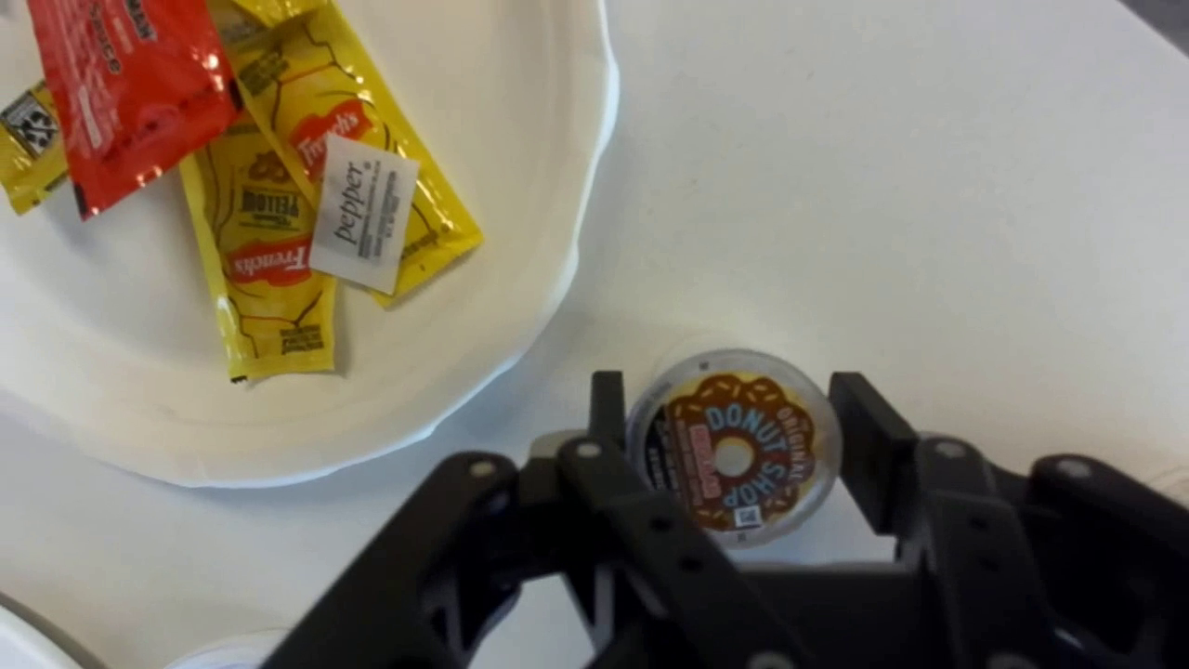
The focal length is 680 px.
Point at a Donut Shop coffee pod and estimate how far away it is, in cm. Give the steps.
Location: (732, 424)
Opposite edges: (660, 373), (818, 505)
Apparent size = sqrt((818 - 660)^2 + (505 - 373)^2) = 206 px
Real size ≈ 4.7 cm
Depth = focal length * real size / apparent size = 680 * 4.7 / 206 = 15.5 cm
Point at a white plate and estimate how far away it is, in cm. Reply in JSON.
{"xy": [502, 72], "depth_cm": 17.5}
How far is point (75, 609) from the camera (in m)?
0.226
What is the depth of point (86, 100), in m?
0.160
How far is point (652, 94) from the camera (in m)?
0.181
